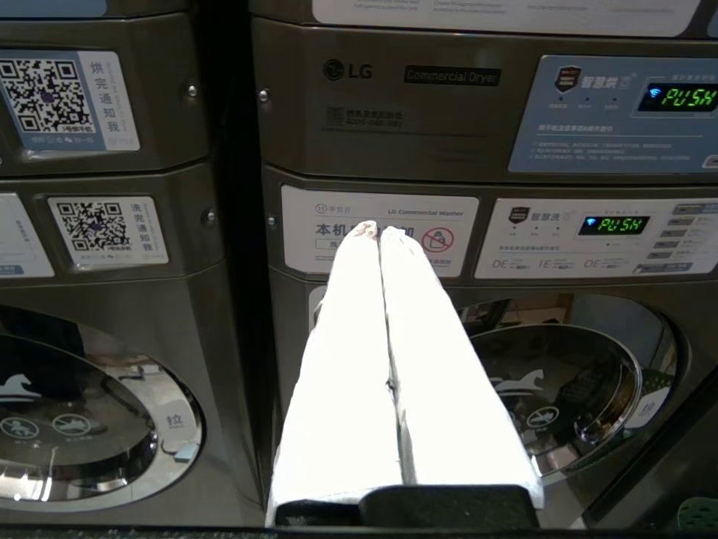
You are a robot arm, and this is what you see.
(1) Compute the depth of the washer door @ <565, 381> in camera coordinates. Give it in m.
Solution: The camera is 0.731 m from the washer door @ <565, 381>.
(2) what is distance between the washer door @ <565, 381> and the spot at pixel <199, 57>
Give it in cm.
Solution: Just about 64.1 cm.
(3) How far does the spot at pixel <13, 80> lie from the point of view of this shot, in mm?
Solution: It's about 375 mm away.
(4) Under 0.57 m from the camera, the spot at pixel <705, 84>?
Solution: Yes.
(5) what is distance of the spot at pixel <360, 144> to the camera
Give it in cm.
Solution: The depth is 43.3 cm.
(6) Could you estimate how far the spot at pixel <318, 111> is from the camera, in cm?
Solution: I'd estimate 41.1 cm.
